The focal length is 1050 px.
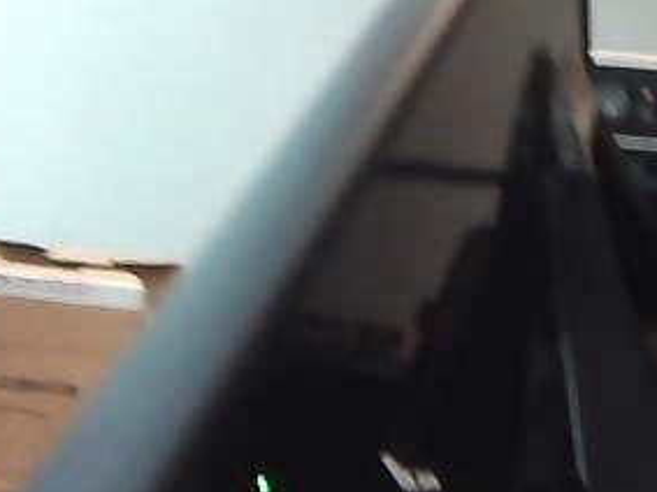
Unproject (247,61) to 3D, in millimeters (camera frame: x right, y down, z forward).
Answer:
(-135, -306, 1756)

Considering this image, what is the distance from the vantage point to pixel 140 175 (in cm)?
180.6

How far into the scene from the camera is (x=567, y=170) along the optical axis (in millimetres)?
169

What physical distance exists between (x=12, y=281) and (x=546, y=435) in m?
1.05

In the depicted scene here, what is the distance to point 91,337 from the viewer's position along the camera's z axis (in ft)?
3.95

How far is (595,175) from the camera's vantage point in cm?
17.5

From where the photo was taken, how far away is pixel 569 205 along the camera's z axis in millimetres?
172

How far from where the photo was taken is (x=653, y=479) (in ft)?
0.63

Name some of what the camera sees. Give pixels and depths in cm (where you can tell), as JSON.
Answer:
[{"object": "black phone", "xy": [409, 105]}, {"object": "box", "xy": [38, 349], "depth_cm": 120.4}]

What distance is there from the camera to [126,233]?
1.82 m

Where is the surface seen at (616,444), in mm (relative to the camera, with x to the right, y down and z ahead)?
(52, 36, 191)

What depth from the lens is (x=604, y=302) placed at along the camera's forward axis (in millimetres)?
179
